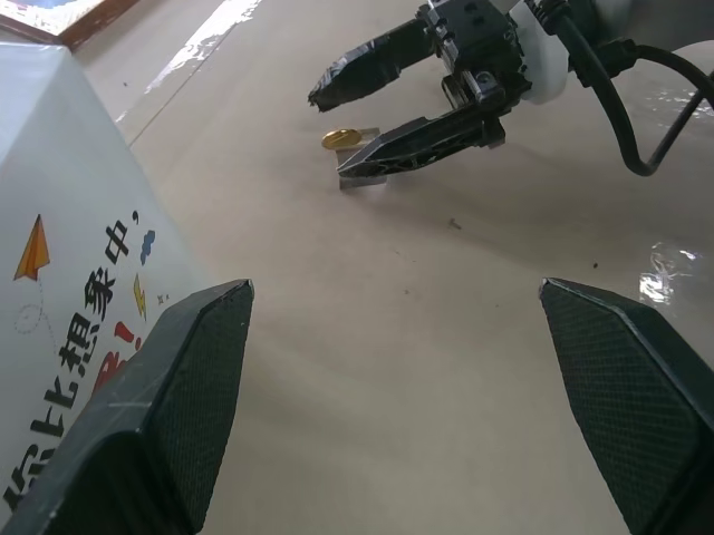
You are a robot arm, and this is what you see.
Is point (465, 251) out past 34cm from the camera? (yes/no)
No
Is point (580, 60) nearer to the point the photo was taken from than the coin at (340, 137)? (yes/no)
Yes
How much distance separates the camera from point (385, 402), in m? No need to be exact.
0.19m
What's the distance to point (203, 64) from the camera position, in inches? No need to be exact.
12in
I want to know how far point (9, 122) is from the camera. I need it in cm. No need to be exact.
8cm
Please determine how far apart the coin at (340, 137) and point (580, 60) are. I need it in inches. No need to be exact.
5in
